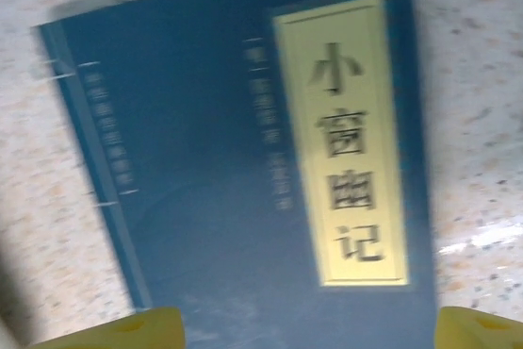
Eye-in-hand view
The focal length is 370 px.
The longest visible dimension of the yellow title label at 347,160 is 0.091 m.
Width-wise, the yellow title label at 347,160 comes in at 0.032 m.
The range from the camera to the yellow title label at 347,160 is 0.117 m.
